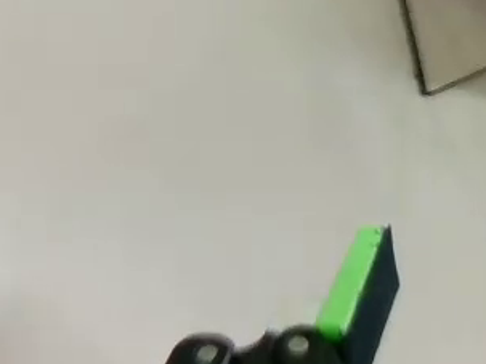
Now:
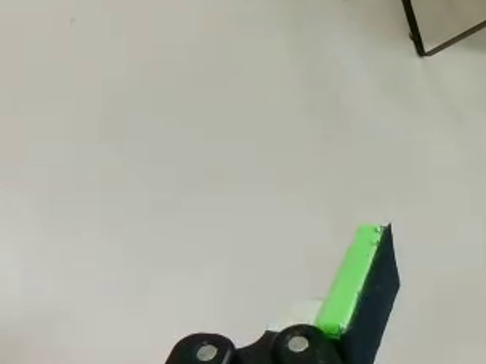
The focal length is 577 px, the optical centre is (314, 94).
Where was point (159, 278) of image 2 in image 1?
[163, 298]
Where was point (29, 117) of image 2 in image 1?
[44, 125]
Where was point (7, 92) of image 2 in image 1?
[24, 96]
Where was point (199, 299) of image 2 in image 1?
[201, 322]
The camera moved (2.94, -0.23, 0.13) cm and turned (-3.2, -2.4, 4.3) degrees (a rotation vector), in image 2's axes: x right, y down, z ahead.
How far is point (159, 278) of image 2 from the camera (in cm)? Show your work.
Same point in image 1: (163, 298)
Lens distortion: too large to triangulate
Estimated depth ≈ 36.2 cm
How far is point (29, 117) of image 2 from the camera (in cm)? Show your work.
Same point in image 1: (44, 125)
Lens distortion: too large to triangulate
Estimated depth ≈ 33.3 cm
